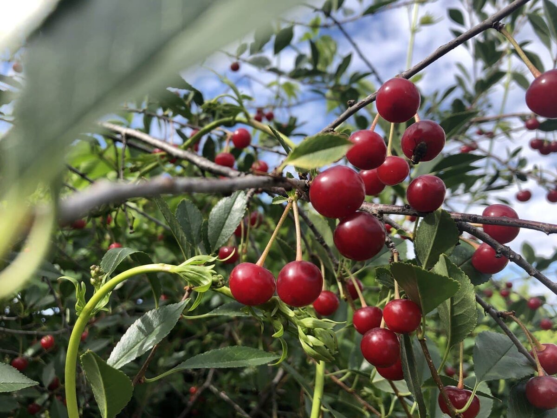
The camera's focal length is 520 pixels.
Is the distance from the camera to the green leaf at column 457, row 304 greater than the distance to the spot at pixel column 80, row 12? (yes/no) Yes
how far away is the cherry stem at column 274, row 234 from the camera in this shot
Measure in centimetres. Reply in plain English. Its depth is about 16.4 cm.
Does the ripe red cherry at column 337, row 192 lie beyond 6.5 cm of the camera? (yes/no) Yes
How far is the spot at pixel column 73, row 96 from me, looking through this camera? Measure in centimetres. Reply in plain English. The camera is 7.3 cm from the spot at pixel column 73, row 96.
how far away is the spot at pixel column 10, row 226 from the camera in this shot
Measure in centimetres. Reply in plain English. About 7.6 cm.
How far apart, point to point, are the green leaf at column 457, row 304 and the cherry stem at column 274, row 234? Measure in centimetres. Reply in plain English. Roughly 6.8 cm.
